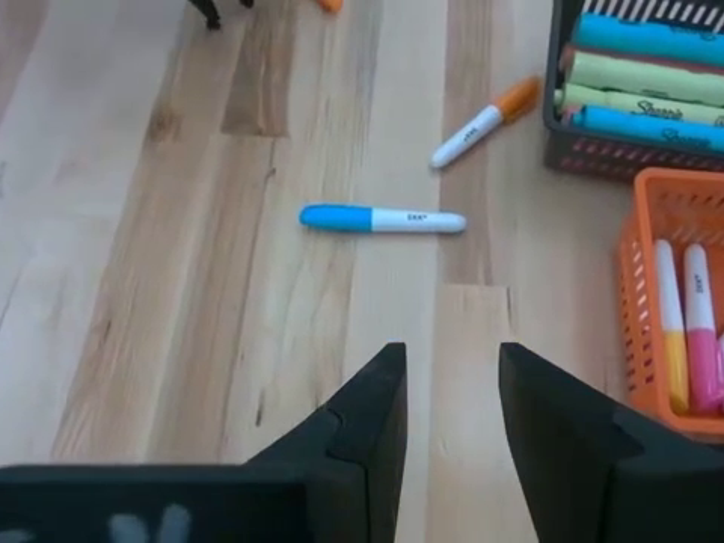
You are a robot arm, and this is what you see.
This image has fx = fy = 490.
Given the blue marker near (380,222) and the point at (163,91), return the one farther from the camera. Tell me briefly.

The point at (163,91) is further.

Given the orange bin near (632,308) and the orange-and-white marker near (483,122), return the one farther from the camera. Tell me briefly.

The orange-and-white marker is further.

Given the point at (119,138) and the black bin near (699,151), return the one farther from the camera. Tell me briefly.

The point at (119,138) is further.

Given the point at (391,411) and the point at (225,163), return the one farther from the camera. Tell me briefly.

The point at (225,163) is further.

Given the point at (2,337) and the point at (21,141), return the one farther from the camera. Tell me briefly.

The point at (21,141) is further.

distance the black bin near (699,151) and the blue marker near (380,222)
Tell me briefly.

My estimate is 6.3 inches.

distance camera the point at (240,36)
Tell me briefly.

Depth: 12.6 inches.

